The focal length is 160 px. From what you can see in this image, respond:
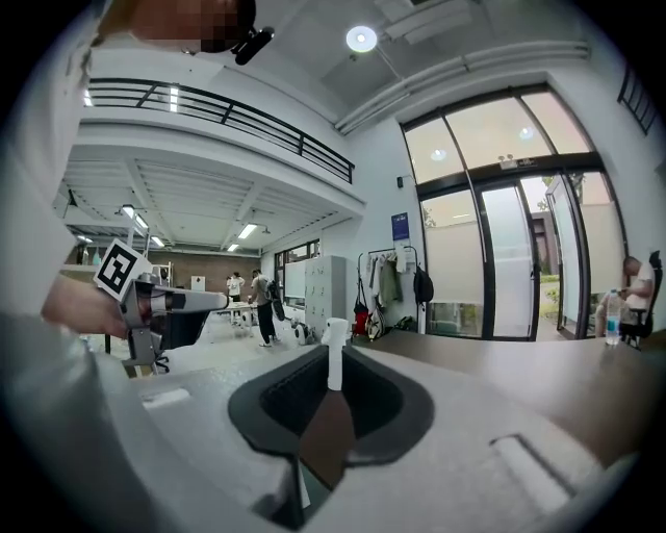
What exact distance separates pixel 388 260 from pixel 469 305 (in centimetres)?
144.1

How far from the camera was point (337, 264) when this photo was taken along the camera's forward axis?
307.1cm

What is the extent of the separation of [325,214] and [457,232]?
2.651 m

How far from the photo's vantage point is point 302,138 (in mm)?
2213

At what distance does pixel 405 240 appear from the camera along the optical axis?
2.358 m

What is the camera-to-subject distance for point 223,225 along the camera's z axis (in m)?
3.516

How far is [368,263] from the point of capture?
2.470 metres

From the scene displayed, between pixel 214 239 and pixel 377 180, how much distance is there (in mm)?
5260

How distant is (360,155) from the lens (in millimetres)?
3031

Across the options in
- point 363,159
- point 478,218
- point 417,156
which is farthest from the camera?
point 363,159

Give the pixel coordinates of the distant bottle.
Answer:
[613,322]

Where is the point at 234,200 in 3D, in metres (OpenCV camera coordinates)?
(-1.856, -1.256, 2.501)

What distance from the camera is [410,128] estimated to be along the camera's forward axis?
8.084ft

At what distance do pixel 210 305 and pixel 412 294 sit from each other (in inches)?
98.45

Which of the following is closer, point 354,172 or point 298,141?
point 298,141

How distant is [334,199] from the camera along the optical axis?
94.83 inches

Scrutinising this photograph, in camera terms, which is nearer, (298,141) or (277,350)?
(298,141)

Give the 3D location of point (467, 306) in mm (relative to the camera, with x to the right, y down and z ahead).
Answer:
(1991, 577, 1912)
